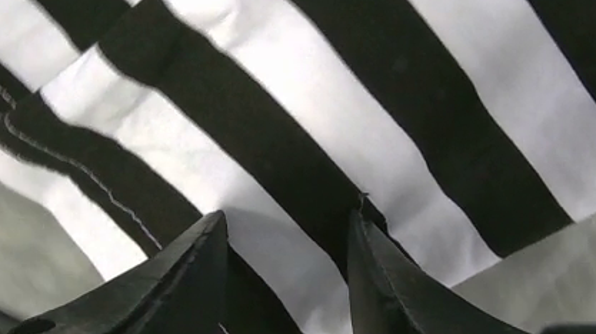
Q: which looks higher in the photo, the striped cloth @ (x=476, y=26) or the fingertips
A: the striped cloth @ (x=476, y=26)
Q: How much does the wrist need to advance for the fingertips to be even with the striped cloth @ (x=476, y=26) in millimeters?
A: 20 mm
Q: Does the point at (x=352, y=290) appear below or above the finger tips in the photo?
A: below
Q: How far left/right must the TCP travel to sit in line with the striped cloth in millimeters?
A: 43 mm to the right
